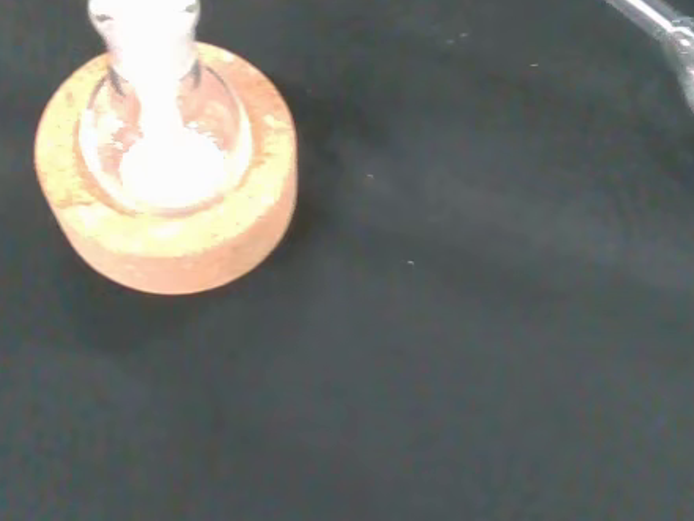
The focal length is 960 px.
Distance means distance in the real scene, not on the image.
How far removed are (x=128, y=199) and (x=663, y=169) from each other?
7.32 inches

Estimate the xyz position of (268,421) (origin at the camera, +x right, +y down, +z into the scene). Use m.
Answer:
(-0.024, 0.049, 0.297)

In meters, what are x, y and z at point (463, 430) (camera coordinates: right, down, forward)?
(0.036, 0.053, 0.299)

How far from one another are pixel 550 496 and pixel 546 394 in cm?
3.2

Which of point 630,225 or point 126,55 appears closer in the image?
point 126,55

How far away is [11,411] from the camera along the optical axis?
0.967 feet

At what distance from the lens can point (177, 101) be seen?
0.28 metres

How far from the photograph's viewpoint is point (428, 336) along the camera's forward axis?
0.31 m

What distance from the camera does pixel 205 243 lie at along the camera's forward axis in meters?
0.29

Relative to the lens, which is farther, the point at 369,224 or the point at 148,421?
the point at 369,224

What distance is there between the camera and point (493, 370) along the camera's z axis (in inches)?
12.10

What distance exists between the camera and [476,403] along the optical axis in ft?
0.99

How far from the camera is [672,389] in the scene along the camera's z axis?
0.31 m

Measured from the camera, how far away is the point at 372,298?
315 millimetres

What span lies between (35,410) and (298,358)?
8.0cm

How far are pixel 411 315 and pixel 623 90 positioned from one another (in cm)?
12.2

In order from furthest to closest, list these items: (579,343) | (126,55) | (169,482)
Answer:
(579,343) → (169,482) → (126,55)

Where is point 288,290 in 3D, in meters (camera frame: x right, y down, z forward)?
(-0.019, 0.010, 0.315)

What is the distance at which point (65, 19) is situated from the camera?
1.158 feet

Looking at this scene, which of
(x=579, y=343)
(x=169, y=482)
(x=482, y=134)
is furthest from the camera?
(x=482, y=134)

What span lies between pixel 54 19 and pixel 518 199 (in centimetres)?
17.9

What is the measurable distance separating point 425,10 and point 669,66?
9.4 cm
